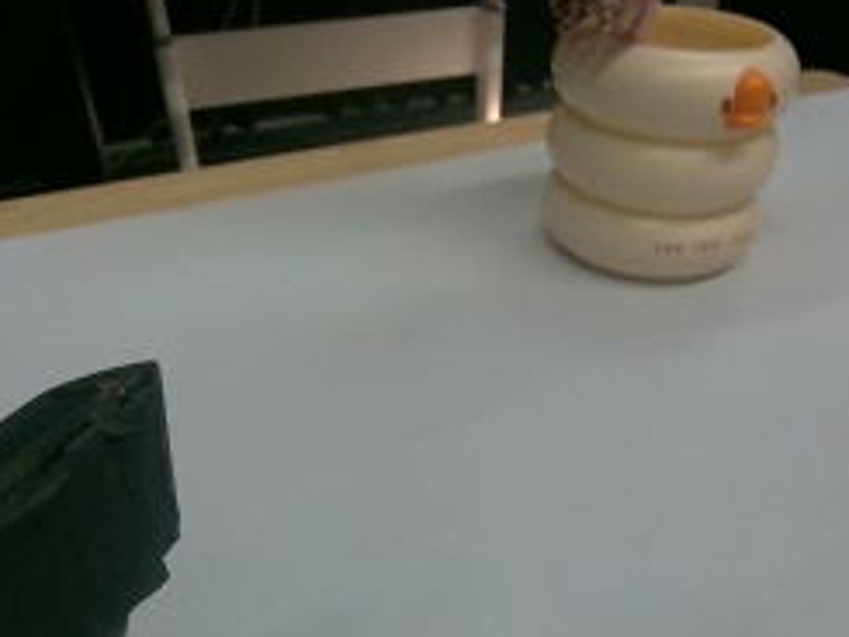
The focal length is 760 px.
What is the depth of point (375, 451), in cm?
25.0
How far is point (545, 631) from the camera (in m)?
0.197
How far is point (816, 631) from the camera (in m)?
0.199
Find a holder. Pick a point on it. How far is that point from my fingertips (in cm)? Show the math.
Where the fingertips would meet: at (535, 417), depth ≈ 11.4 cm
Holder: at (667, 143), depth ≈ 30.2 cm
Forward = object depth - fingertip depth = 30.2 - 11.4 = 18.8 cm
Right of the fingertips ≈ 6.9 cm
Down from the fingertips ≈ -9.8 cm
Straight-line distance = √(forward² + right² + down²) = √(18.8² + 6.9² + (-9.8)²) = 22.3 cm
